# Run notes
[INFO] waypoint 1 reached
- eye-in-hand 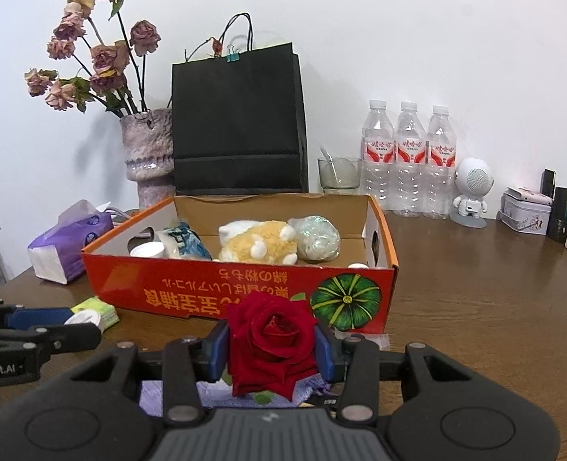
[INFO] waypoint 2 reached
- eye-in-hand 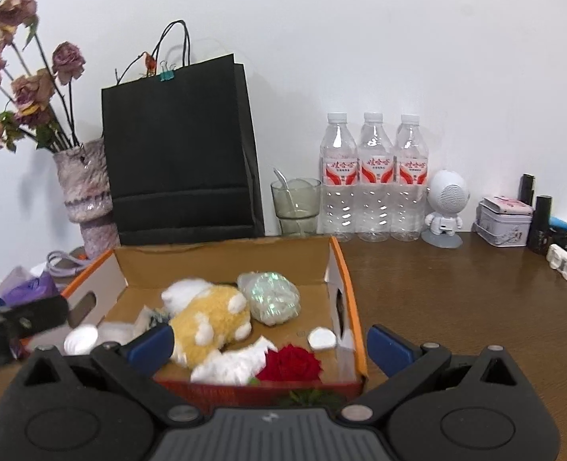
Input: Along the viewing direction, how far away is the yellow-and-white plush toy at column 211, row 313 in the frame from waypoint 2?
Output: 27.0 cm
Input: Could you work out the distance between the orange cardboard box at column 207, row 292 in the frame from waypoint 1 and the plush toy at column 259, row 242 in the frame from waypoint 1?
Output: 8.3 cm
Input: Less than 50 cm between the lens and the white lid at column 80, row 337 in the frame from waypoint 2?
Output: yep
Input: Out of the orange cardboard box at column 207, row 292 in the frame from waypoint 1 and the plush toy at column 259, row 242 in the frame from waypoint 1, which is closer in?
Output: the orange cardboard box
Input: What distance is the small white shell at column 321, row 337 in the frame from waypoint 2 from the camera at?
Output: 28.9 cm
